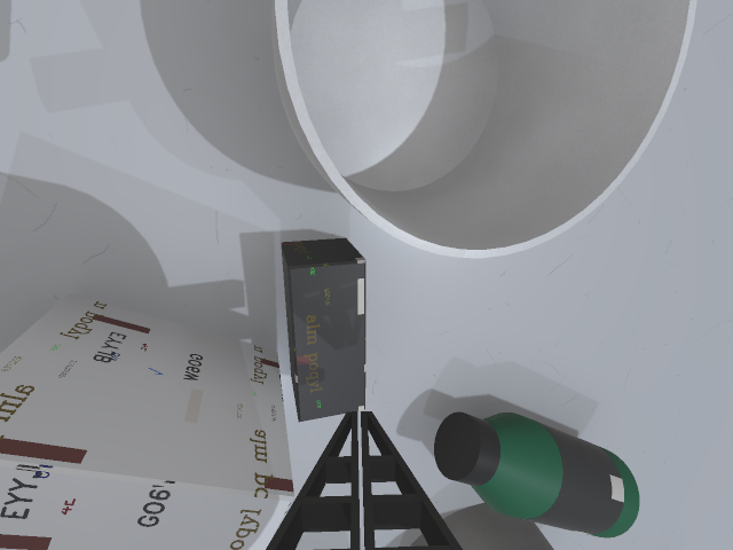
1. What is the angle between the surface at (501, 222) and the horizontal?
~88 deg
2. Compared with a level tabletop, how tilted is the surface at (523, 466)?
~39 deg
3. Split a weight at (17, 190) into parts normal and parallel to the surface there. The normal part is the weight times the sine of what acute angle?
~90 deg
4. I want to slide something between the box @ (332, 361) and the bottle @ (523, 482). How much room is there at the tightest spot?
~58 millimetres
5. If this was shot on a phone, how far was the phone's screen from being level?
~25 deg
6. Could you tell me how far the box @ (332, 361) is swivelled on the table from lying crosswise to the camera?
~90 deg
